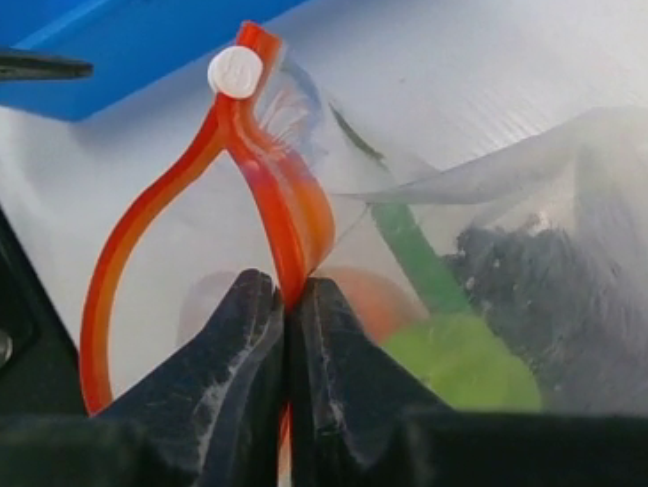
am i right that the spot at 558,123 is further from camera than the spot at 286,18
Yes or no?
No.
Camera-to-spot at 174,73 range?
57.4cm.
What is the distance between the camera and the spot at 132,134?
58.2cm.
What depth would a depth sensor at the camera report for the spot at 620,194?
40.0cm.
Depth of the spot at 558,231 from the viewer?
39.1cm.
